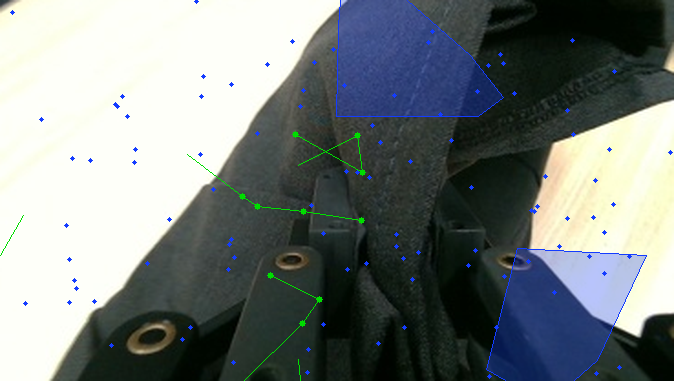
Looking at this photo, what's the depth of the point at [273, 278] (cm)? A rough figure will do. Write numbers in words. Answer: Seven centimetres
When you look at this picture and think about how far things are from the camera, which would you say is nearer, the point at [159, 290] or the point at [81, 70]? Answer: The point at [159, 290]
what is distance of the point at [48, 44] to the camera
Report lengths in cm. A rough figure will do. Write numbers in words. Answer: Thirty-two centimetres
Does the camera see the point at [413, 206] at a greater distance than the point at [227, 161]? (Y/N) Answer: N
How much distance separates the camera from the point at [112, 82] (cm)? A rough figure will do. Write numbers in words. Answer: Twenty-nine centimetres
